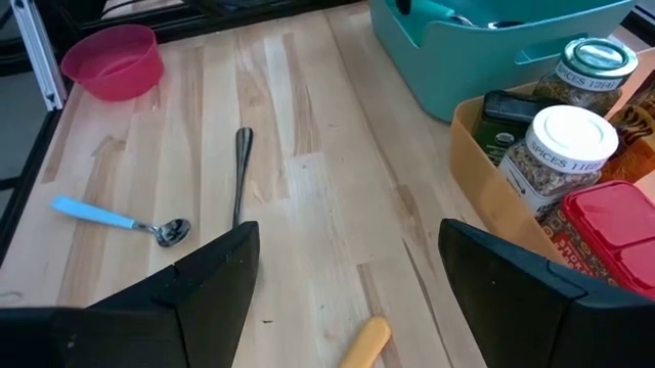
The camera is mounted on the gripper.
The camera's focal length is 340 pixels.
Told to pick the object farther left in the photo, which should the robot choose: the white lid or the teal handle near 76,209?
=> the teal handle
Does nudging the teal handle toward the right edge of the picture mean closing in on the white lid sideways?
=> yes
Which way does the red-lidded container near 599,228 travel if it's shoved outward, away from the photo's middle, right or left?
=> right
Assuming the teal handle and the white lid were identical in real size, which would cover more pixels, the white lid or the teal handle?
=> the white lid
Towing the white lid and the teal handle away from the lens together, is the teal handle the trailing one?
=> no
